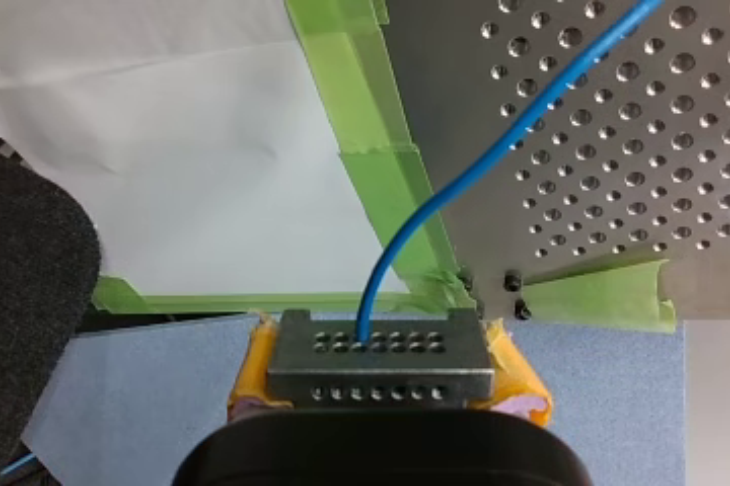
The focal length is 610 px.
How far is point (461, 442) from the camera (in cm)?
8.1
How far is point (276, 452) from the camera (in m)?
0.080
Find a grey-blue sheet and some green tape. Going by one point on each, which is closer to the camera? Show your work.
Grey-blue sheet: at (132, 399), depth: about 58.3 cm
Green tape: at (607, 298), depth: about 35.0 cm
Depths: 35.0 < 58.3
Closer to the camera: green tape
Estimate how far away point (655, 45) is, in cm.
24.1
